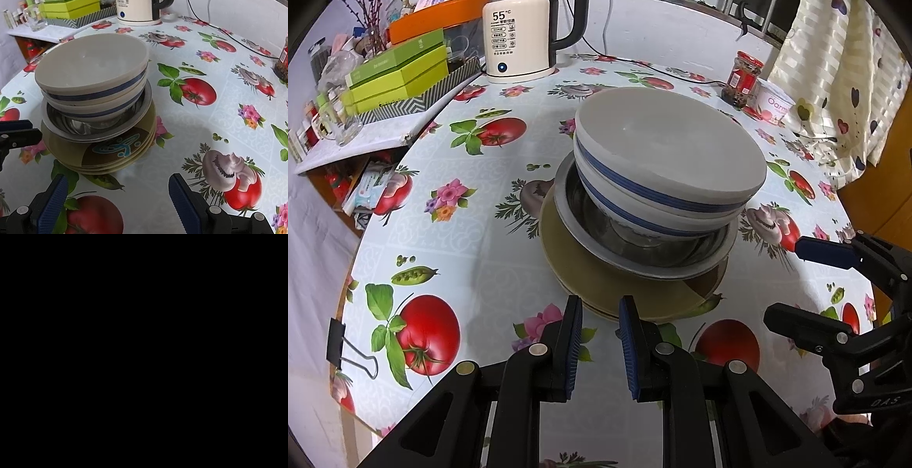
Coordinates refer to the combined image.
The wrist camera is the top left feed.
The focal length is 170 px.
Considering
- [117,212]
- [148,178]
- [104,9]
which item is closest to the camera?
[117,212]

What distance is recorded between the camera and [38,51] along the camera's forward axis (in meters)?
0.854

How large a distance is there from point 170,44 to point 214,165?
30.6cm

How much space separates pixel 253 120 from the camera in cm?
24.0

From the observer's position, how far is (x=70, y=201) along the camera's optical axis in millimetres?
160

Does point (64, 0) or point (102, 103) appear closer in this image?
point (102, 103)

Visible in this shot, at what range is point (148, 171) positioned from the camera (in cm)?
18.8

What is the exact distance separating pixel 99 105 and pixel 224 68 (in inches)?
12.20

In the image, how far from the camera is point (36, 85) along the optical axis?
292mm

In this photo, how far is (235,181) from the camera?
178mm

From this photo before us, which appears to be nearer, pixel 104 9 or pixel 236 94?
pixel 236 94

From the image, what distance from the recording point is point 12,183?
6.43 inches

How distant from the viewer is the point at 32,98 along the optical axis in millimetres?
267

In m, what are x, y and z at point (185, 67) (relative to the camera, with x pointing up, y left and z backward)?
(0.099, -0.085, -0.318)

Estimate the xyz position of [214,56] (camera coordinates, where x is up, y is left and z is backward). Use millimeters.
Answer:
(143, -171, -355)

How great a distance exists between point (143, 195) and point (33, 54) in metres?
1.096

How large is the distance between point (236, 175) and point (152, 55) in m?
0.278
